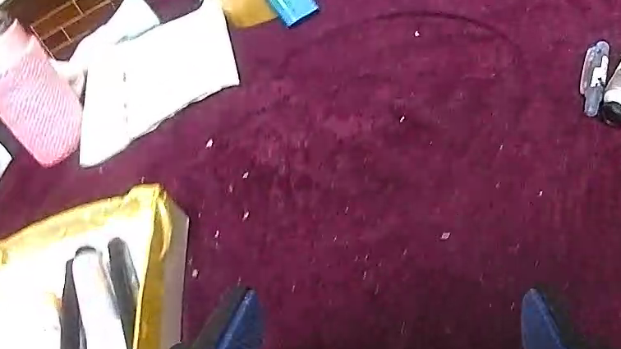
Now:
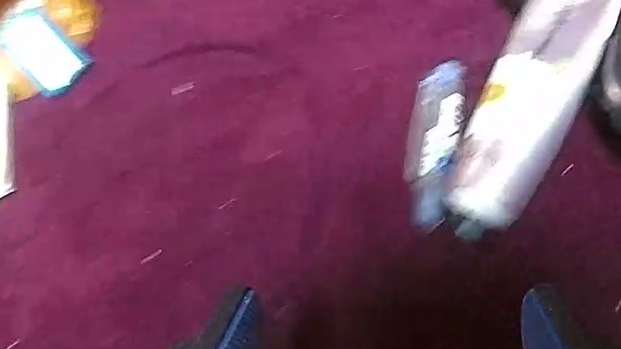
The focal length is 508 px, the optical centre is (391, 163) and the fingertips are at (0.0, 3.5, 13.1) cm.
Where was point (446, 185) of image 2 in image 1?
[604, 91]
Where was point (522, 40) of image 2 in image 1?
out of view
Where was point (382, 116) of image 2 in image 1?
[560, 64]
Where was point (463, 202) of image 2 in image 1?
[614, 97]
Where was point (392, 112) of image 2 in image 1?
[566, 63]
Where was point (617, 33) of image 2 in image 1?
out of view
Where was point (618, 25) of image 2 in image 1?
out of view
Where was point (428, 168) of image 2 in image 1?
[593, 84]
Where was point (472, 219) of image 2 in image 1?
[619, 104]
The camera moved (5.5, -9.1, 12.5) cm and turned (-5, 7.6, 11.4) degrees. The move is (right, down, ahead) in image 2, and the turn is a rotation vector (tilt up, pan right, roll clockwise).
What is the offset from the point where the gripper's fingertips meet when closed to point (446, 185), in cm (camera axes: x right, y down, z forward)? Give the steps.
In image 1: (604, 91)
Lens distortion: large, but it mostly cancels out here
With the camera's turn undone = (604, 91) rotated by (5, -7.6, -11.4) degrees = (510, 16)
Parallax in y = 16 - 185 = -169 px
Pixels from centre = 16 - 163 = -147 px
Depth = (focal length * move down - pixels from centre * move ahead) / parallax = (508 * (-9.1) - (-147) * 12.5) / (-169) = (-4622.8 - (-1837.5)) / (-169) = -2785.3 / (-169) = 16.5 cm
Right of the camera = (x - centre x) * depth / focal length = (446 - 391) * 16.5 / 508 = 1.8 cm
Down from the camera = (y - centre y) * depth / focal length = (185 - 163) * 16.5 / 508 = 0.7 cm
From the fingertips = (right, down, depth) - fingertips = (1.8, 0.7, 16.5) - (0.0, 3.5, 13.1) = (1.8, -2.8, 3.4) cm
Between the fingers? no
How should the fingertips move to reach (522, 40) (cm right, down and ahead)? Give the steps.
In image 1: out of view, so can't triangulate
Depth by eye ~ 16.9 cm
Right of the camera ~ 4.6 cm
Down from the camera ~ -4.3 cm
From the fingertips = (right, down, depth) - fingertips = (4.6, -4.3, 16.9) - (0.0, 3.5, 13.1) = (4.6, -7.8, 3.8) cm
Between the fingers? no
